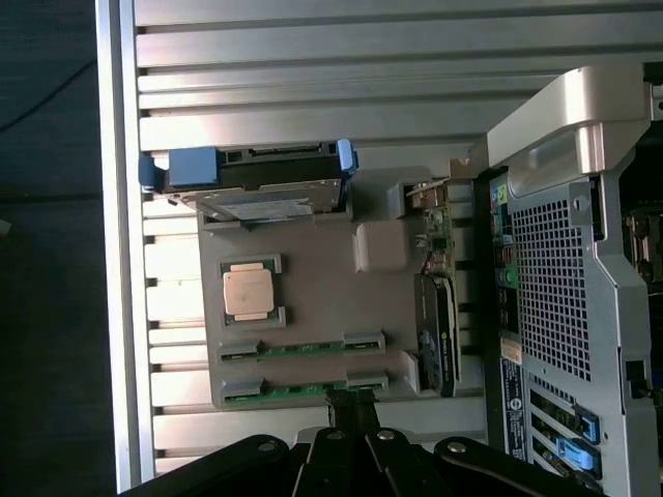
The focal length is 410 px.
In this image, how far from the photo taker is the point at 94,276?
1224 mm

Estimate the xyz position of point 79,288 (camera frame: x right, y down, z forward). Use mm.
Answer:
(-760, 106, 1223)

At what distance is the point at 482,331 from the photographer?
373 millimetres

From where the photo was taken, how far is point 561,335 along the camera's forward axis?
266 mm

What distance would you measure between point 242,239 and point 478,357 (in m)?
0.243

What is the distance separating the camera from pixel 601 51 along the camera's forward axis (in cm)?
38.9

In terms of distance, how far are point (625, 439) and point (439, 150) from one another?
0.872ft

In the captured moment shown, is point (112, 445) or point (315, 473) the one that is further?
point (112, 445)

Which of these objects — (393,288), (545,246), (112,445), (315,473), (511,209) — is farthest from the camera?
(112,445)

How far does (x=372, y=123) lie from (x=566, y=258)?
0.693 ft

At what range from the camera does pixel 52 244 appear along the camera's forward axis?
1232 millimetres

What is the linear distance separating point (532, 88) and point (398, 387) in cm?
31.1

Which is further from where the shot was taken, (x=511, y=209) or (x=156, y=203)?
(x=156, y=203)

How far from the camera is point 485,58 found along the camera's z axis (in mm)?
389

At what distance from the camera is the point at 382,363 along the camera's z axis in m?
0.370

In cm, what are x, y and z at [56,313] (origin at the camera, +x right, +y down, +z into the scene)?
(-82.9, 18.2, 122.1)

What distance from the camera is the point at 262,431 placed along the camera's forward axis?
376mm

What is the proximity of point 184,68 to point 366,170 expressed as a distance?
200 mm

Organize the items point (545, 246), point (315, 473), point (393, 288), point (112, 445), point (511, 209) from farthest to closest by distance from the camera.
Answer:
point (112, 445) > point (393, 288) > point (511, 209) > point (545, 246) > point (315, 473)

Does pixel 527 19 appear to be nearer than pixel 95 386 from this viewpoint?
Yes

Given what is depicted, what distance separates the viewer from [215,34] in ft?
1.274

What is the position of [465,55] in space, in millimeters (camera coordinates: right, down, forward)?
(130, -190, 389)

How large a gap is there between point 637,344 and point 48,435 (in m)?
1.499
